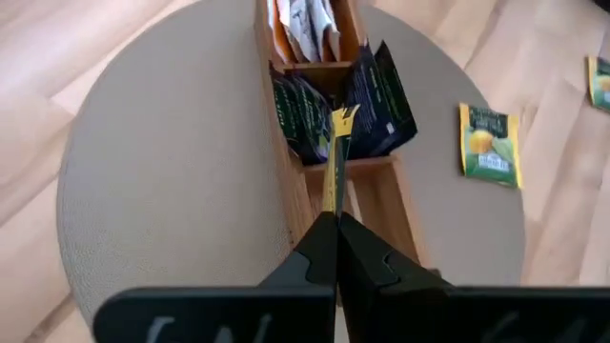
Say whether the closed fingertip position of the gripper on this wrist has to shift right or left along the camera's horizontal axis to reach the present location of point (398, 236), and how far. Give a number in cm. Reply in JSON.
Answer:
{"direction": "right", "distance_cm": 5.3}

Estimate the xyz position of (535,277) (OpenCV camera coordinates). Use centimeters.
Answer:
(19.9, 9.1, 26.7)

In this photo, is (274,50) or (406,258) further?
(274,50)

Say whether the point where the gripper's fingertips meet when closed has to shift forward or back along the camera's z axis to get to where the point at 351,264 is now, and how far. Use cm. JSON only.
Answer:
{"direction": "back", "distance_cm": 3.3}

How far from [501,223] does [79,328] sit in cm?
32.9

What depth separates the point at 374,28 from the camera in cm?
31.0

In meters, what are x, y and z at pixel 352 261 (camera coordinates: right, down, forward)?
(0.011, 0.021, 0.075)

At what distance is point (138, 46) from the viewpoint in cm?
24.8

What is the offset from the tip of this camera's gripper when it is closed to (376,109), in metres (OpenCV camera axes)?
(0.033, -0.060, 0.083)

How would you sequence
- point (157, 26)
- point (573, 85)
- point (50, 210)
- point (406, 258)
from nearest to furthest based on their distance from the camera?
point (406, 258)
point (50, 210)
point (157, 26)
point (573, 85)

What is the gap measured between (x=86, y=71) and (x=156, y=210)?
0.123 meters

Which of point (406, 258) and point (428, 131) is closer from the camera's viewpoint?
point (406, 258)

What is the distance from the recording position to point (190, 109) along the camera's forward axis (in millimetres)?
242

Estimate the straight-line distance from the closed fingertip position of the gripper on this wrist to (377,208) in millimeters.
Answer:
135

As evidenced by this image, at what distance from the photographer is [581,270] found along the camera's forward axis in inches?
11.03

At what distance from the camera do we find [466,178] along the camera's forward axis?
0.281m

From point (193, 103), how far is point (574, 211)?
36.8cm

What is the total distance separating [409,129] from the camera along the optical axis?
0.184 metres

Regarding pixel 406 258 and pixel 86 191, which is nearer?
pixel 406 258

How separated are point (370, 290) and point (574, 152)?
1.239ft

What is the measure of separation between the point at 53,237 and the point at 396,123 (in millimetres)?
227

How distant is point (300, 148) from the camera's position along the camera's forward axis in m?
0.183

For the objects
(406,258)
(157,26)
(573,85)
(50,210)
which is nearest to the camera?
(406,258)

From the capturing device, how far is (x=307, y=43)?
0.702 ft

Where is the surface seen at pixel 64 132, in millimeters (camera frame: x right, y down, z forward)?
(-172, -29, 216)

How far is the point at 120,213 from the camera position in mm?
208

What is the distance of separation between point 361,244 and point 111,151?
211 mm
